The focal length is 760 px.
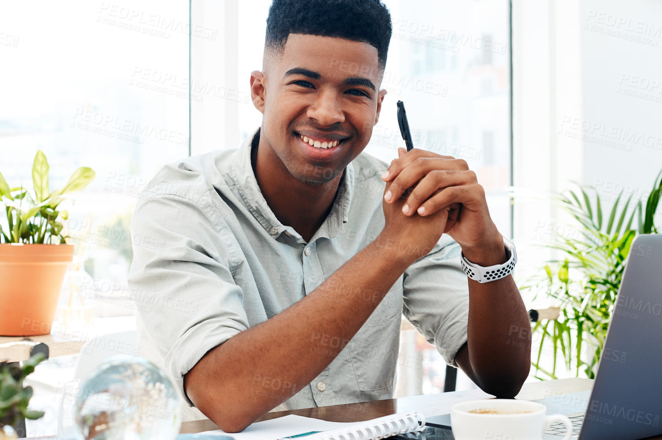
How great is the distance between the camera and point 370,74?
1393mm

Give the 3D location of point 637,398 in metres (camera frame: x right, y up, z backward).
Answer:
(0.34, -0.20, -0.82)

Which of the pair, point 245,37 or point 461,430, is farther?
point 245,37

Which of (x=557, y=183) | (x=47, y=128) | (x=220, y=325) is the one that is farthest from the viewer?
(x=557, y=183)

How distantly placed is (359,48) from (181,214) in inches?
17.2

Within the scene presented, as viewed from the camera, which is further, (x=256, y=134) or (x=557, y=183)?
(x=557, y=183)

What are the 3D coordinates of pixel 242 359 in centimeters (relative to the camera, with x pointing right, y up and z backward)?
(-12, -19, -103)

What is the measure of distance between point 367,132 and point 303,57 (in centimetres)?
19

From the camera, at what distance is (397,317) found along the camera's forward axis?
4.94 feet

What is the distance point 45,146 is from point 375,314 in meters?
1.06

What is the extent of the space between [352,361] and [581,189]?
135 cm

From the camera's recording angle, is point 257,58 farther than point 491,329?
Yes

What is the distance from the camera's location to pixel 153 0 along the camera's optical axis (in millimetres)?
2136

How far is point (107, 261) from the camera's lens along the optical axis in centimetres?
211

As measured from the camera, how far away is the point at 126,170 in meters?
2.13

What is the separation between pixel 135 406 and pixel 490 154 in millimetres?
2268

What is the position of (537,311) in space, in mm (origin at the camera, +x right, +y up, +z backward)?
(574, -254, -2096)

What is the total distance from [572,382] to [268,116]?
744 millimetres

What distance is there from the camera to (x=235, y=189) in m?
1.40

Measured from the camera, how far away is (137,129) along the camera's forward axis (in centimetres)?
214

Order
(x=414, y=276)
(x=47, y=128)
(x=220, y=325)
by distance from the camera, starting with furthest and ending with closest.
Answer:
(x=47, y=128) > (x=414, y=276) > (x=220, y=325)

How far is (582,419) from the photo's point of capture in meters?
0.96

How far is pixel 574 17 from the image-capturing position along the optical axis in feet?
8.32
